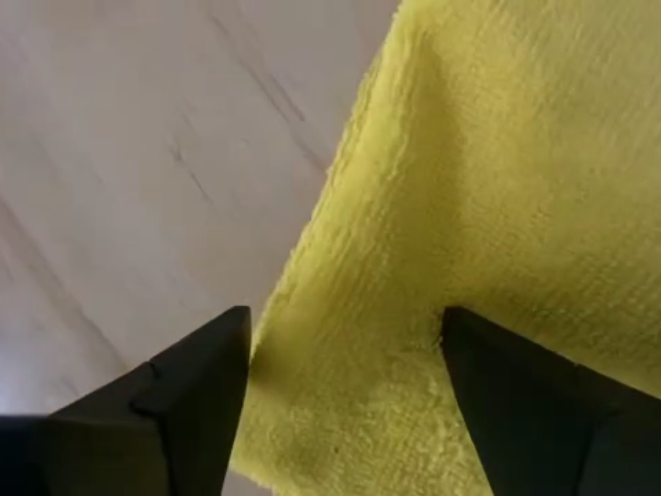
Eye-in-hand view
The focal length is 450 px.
distance camera to pixel (x=39, y=474) ... 34 millimetres
estimated depth of pixel (x=426, y=342) ... 106 millimetres
pixel (x=194, y=343) to pixel (x=270, y=262) dist ... 39 millimetres
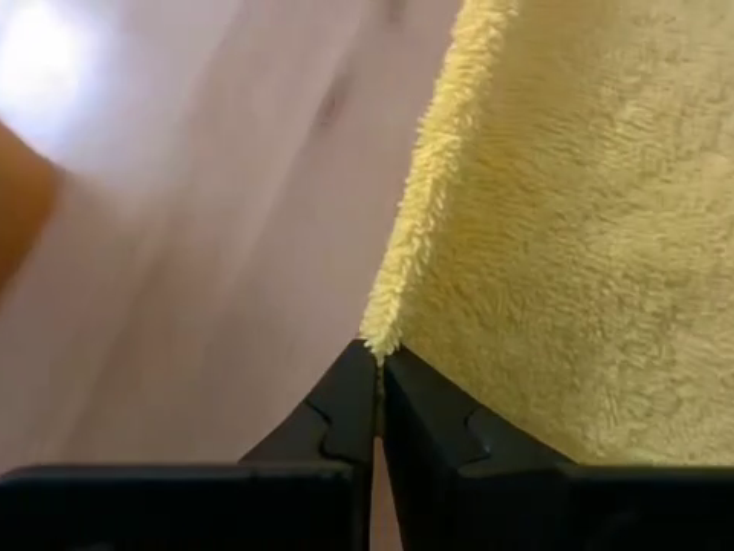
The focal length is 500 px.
distance camera to pixel (x=505, y=424) ... 69 millimetres
estimated depth of pixel (x=473, y=262) ... 129 millimetres
pixel (x=16, y=305) to pixel (x=473, y=262) dist ... 145 millimetres
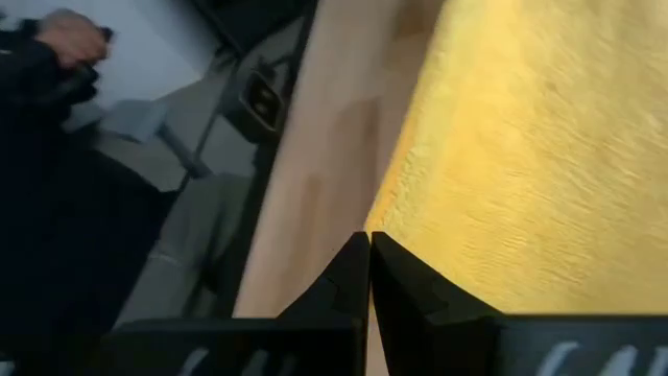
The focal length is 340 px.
distance camera to pixel (x=478, y=232) ... 174 millimetres
estimated depth of pixel (x=473, y=208) ... 181 millimetres
pixel (x=244, y=228) to pixel (x=73, y=221) dist ... 465 millimetres
